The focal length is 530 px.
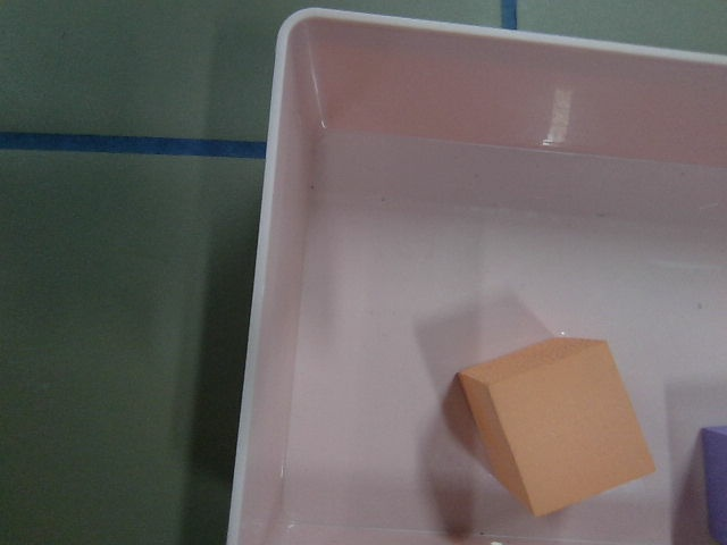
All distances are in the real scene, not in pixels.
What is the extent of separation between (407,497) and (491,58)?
0.227m

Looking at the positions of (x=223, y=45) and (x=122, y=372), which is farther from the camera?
(x=223, y=45)

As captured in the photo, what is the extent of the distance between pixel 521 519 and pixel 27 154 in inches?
13.61

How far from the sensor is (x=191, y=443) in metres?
0.288

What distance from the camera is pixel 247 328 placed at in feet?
0.970

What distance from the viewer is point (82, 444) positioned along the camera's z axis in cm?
28.5

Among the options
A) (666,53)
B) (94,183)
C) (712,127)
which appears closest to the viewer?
(666,53)

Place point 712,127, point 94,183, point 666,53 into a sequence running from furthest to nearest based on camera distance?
point 94,183 > point 712,127 > point 666,53

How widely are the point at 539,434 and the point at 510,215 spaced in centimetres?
12.9

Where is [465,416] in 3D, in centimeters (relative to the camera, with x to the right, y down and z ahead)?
(5.7, 7.9, 29.7)

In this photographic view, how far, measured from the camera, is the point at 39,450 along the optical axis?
0.284m

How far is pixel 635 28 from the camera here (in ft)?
1.081

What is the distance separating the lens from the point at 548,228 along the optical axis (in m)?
0.311

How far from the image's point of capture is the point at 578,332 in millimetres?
306

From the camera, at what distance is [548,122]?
283 mm

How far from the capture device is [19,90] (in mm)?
303

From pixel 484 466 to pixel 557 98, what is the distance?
19.8cm

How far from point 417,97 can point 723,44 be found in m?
0.219

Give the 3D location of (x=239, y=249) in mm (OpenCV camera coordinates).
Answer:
(-71, -15, 300)

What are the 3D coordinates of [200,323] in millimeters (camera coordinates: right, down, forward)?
(-91, 26, 295)

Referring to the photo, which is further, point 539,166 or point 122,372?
point 539,166
